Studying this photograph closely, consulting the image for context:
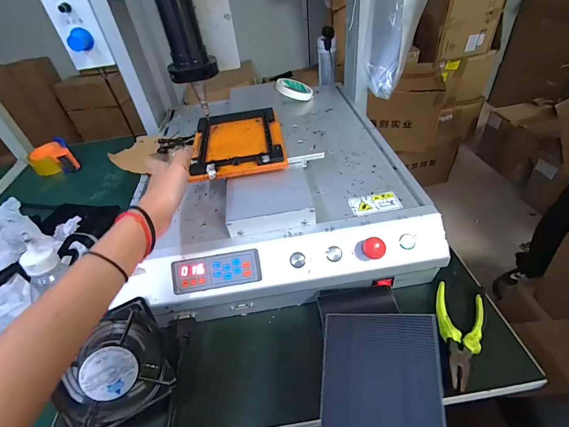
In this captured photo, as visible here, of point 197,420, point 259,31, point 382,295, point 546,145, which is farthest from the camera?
point 259,31

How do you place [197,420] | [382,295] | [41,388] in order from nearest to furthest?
[41,388], [197,420], [382,295]

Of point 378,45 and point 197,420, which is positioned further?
point 378,45

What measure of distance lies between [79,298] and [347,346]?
0.792ft

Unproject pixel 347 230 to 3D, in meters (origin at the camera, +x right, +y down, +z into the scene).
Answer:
(0.085, 0.023, 0.418)

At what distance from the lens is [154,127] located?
701 millimetres

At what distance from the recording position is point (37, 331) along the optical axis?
0.754 ft

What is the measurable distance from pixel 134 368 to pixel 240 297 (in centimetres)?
14.7

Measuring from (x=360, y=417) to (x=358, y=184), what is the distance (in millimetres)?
319

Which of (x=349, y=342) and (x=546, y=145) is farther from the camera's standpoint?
(x=546, y=145)

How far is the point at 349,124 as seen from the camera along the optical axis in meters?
0.64

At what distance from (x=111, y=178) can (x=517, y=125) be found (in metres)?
1.96

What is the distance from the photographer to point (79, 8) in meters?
0.55

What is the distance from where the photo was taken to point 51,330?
238 millimetres

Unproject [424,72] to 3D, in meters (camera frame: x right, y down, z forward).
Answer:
(0.708, -0.715, 1.567)

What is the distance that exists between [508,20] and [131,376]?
291.6cm

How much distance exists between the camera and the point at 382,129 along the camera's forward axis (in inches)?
60.86

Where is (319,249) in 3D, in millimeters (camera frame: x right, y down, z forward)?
(47, 48, 415)

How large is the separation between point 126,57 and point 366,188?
1.745ft

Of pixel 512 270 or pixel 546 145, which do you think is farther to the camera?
pixel 546 145

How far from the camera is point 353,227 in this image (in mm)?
419

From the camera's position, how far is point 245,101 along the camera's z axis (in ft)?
2.31

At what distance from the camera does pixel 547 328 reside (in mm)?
716
